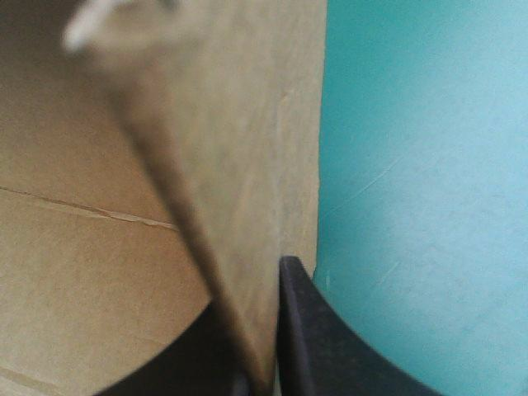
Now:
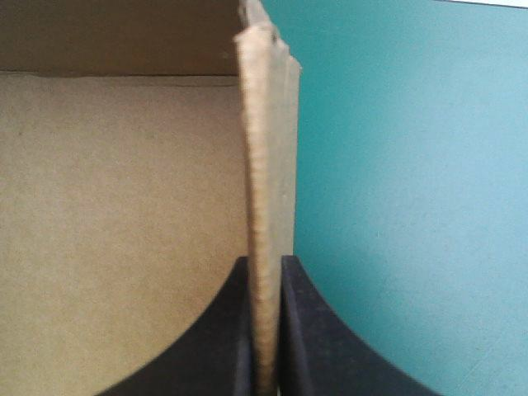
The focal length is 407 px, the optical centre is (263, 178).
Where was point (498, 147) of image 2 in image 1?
out of view
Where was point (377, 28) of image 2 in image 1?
out of view
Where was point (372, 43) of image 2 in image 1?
out of view
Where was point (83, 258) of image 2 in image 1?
out of view
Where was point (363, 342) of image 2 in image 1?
on the gripper
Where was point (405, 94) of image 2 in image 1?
out of view
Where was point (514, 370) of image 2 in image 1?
[396, 209]
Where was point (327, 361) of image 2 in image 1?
on the gripper
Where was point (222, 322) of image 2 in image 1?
on the gripper
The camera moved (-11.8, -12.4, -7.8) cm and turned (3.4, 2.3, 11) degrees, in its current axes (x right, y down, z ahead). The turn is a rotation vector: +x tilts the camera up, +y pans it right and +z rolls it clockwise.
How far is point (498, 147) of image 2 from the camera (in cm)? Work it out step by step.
Match in image 1: out of view, so can't triangulate
Estimated depth ≈ 35.6 cm
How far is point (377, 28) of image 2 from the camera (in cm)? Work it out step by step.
Match in image 1: out of view, so can't triangulate
Estimated depth ≈ 43.6 cm
